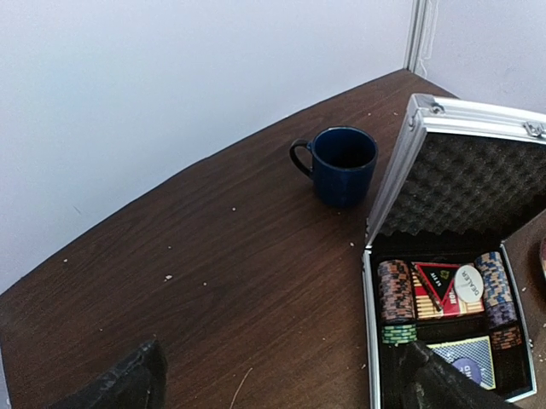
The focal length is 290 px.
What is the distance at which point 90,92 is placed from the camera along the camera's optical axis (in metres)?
0.307

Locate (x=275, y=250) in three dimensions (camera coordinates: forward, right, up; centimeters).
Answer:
(37.7, -0.7, -5.0)

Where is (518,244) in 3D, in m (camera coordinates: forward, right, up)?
(0.342, 0.372, -0.050)

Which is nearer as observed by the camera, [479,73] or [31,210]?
[31,210]

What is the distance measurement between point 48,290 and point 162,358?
435mm

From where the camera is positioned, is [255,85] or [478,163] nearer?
[478,163]

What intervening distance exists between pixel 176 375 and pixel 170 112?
1.221 feet

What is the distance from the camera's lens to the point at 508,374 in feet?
0.728

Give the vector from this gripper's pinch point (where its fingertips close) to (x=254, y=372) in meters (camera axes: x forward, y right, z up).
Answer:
(0.192, -0.030, -0.124)

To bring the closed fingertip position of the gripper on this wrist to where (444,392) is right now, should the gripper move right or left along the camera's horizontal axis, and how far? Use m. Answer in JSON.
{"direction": "right", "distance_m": 0.045}

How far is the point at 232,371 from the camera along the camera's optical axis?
11.29 inches

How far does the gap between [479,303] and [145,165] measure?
52.5cm

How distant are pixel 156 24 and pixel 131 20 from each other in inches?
1.41

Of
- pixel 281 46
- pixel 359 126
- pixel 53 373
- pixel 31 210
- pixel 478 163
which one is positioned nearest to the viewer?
pixel 478 163

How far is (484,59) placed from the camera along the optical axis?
0.515m

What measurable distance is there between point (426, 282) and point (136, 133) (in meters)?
0.450

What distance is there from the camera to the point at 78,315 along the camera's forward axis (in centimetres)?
33.1

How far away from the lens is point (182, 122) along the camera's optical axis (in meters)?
0.433

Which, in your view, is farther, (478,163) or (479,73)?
(479,73)

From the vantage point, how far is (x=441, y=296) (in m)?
0.282

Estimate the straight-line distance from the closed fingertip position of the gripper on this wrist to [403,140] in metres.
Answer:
0.165

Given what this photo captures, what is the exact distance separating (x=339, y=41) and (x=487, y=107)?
0.455 metres

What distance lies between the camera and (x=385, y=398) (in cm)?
23.6

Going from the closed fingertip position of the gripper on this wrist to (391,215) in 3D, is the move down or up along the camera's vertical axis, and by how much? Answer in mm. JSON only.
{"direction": "up", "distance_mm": 51}

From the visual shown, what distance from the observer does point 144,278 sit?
36.4cm

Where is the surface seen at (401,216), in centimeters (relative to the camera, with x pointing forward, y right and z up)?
(28.8, 12.9, -0.4)

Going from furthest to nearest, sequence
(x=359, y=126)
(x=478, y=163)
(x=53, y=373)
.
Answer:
(x=359, y=126)
(x=53, y=373)
(x=478, y=163)
